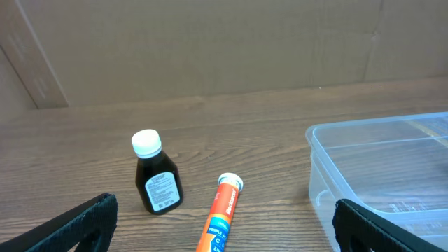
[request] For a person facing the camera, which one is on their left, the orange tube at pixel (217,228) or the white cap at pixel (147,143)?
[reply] The orange tube
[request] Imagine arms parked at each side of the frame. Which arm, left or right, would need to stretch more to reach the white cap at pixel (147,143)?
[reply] Right
